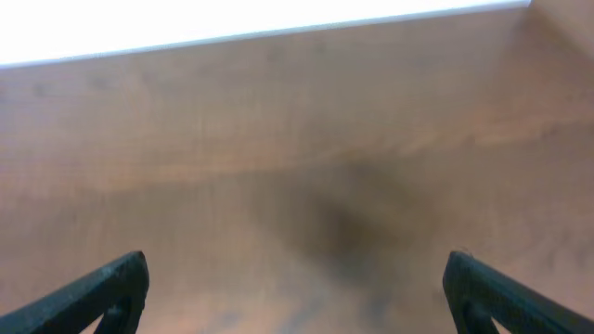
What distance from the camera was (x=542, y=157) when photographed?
39.8 centimetres

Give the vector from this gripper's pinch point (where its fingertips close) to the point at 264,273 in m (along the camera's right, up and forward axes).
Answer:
(-0.033, -0.086, 0.244)

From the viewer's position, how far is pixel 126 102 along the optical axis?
1.704ft

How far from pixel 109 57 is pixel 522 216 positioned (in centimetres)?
74.0

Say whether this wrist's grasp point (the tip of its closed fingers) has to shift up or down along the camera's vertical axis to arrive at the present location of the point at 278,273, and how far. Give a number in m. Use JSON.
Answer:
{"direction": "down", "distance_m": 0.086}

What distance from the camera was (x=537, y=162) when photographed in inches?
15.51

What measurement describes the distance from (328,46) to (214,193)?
1.155ft

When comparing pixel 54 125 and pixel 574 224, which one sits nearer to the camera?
pixel 574 224

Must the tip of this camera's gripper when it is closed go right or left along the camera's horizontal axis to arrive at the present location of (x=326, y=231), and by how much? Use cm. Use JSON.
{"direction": "right", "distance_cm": 3.9}

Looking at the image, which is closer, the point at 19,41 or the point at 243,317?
the point at 243,317

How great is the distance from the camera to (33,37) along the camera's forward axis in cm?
58.8

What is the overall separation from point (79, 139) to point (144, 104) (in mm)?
113

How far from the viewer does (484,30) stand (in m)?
0.564

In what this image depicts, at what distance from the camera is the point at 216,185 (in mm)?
409

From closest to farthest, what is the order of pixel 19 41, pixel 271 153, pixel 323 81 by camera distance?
1. pixel 271 153
2. pixel 323 81
3. pixel 19 41

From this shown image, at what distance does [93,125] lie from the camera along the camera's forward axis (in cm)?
49.3

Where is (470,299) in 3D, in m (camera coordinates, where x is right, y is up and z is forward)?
(0.048, -0.036, 0.081)

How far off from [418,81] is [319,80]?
16.3 centimetres

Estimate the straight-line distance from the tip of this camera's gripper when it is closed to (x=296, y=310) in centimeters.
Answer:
24.9

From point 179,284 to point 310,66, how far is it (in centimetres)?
40.3

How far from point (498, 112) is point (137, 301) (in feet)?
1.697

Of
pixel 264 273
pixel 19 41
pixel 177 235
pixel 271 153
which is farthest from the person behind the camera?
pixel 19 41

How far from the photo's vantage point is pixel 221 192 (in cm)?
40.3

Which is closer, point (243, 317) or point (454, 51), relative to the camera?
point (243, 317)

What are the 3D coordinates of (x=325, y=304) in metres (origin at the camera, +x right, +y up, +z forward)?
(0.033, -0.146, 0.316)

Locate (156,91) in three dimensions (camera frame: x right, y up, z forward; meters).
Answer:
(-0.243, 0.131, 0.530)

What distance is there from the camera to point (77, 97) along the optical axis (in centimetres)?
53.6
